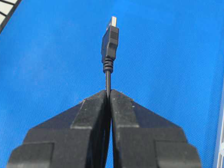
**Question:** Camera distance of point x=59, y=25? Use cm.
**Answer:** 28.4 cm

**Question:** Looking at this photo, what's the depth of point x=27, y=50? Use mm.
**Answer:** 269 mm

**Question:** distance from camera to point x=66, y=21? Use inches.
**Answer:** 11.3 in

